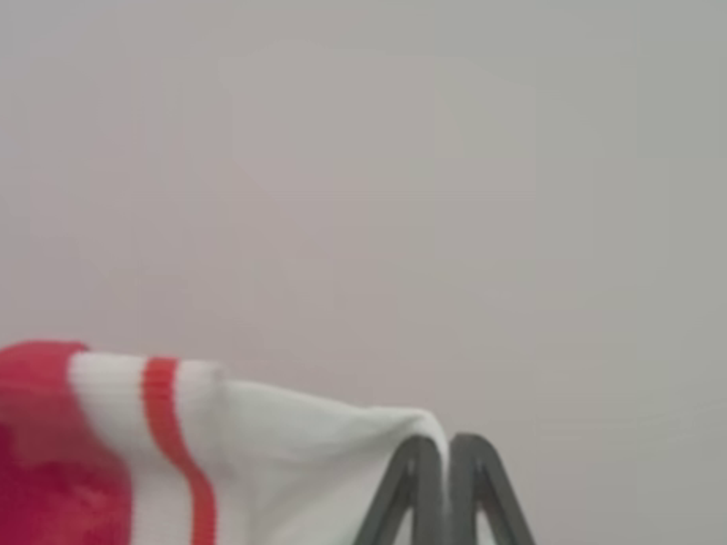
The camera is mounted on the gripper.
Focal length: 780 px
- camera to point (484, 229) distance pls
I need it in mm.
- 307 mm.
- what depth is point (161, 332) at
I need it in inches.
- 14.3 in.
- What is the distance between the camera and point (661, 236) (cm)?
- 29.4 cm.
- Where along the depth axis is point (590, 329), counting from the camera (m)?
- 0.316 m.
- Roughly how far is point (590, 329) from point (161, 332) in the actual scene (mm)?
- 189 mm.
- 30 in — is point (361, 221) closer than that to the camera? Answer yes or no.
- Yes.
